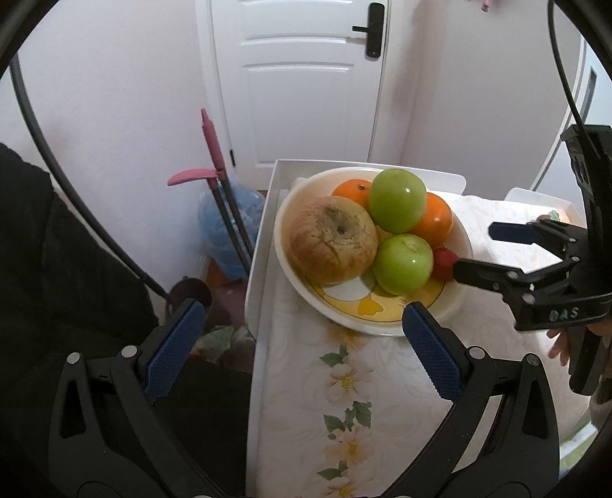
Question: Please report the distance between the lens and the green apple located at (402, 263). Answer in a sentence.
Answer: Looking through the camera, the green apple located at (402, 263) is about 0.167 m away.

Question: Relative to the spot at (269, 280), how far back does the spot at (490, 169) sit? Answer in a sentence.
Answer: The front-to-back separation from the spot at (269, 280) back to the spot at (490, 169) is 0.285 m.

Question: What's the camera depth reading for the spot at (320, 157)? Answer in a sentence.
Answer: The picture puts the spot at (320, 157) at a depth of 1.230 m.

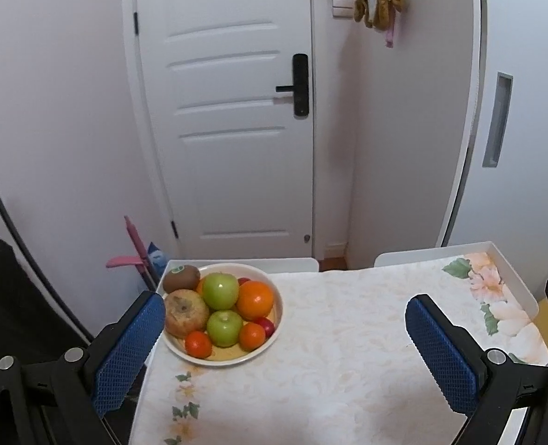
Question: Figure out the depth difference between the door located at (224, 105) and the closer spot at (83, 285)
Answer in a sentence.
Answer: The camera's distance to the door located at (224, 105) is greater than its distance to the spot at (83, 285) by 0.363 m.

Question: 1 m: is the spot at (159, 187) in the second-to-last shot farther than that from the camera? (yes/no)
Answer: no

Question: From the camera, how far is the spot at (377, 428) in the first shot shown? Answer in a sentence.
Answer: The depth at the spot at (377, 428) in the first shot shown is 0.127 m.

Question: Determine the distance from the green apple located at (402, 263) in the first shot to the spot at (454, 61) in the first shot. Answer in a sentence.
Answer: distance from the green apple located at (402, 263) in the first shot to the spot at (454, 61) in the first shot is roughly 0.867 m

